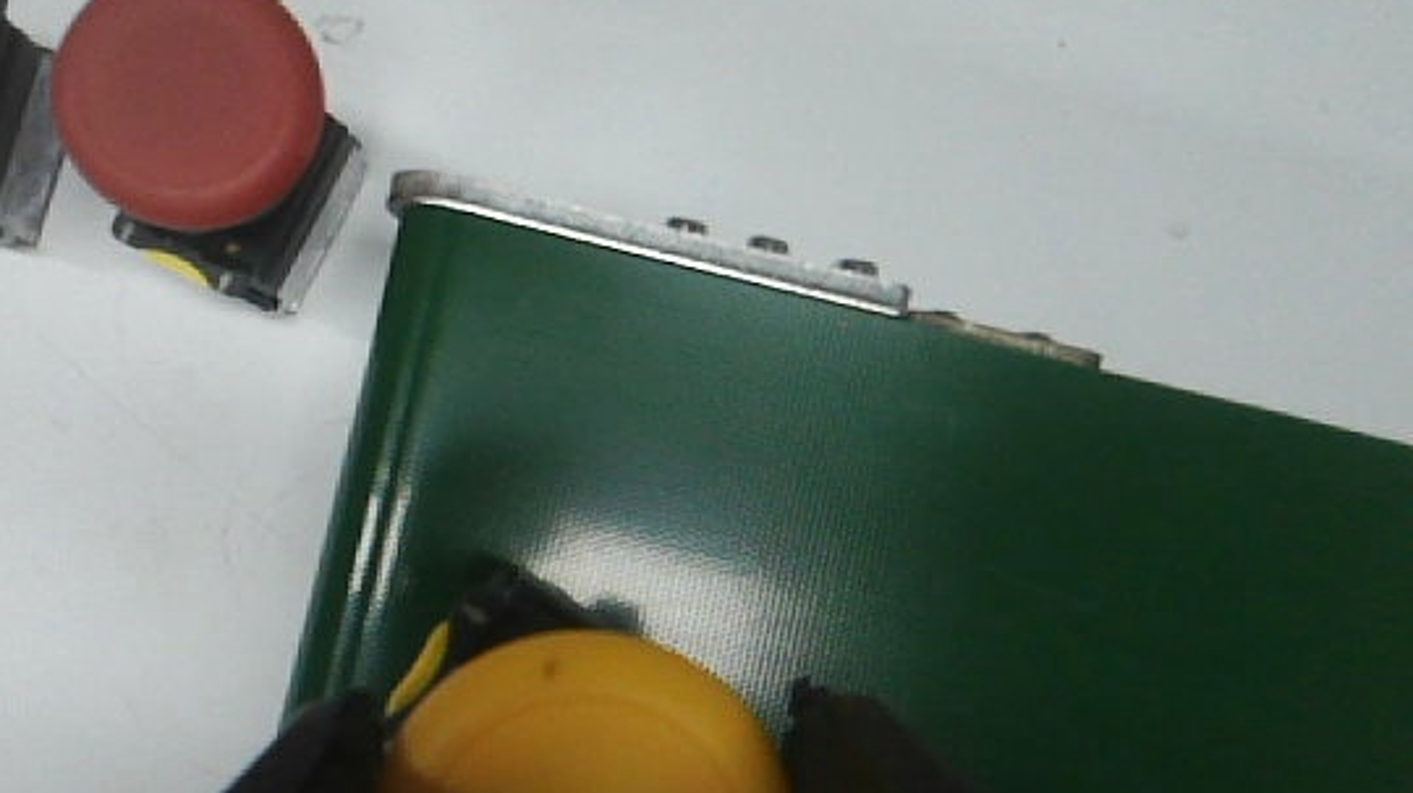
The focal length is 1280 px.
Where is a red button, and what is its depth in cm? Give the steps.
Location: (189, 92)
Edges: (92, 1), (283, 191)
Span in the image = √((283 - 92)² + (191 - 1)²) = 269 px
Actual span ≈ 3.8 cm
Depth = focal length · actual span / span in the image = 1280 · 3.8 / 269 = 18.1 cm
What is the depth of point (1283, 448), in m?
0.204
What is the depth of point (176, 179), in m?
0.185
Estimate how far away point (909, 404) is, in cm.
20.0
